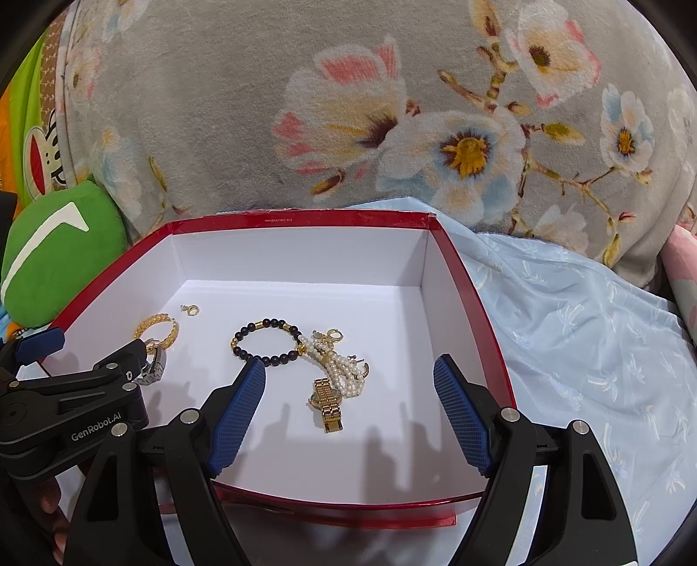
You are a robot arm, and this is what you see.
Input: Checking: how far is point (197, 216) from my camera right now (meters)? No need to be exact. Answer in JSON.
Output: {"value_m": 0.39}
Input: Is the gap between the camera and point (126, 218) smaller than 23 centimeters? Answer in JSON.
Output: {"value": false}
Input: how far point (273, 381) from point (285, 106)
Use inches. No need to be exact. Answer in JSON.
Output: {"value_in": 13}
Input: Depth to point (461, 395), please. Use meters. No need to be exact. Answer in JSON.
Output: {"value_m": 0.08}
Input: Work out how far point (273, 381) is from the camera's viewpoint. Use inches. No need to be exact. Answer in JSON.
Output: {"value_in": 8}
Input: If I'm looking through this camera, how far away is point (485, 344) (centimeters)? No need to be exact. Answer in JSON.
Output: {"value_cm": 13}
